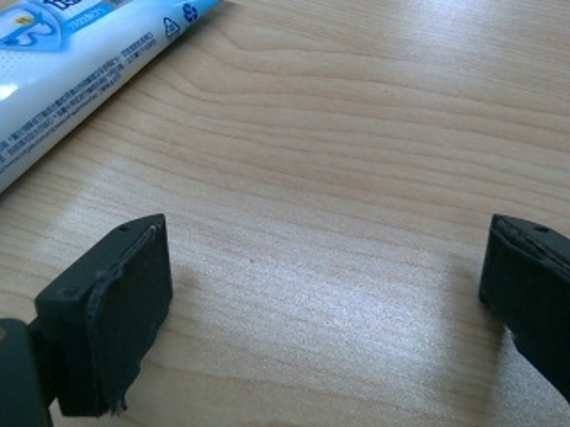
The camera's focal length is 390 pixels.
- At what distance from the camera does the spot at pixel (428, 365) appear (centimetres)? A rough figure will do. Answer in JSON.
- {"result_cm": 9}
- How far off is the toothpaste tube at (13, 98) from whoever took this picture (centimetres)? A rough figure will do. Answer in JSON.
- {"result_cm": 11}
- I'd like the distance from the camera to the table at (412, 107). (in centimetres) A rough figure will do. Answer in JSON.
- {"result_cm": 13}
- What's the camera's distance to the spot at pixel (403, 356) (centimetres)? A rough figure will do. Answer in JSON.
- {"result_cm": 10}
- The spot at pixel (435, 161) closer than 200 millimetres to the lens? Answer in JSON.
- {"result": true}
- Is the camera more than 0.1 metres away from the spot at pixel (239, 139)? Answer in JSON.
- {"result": true}
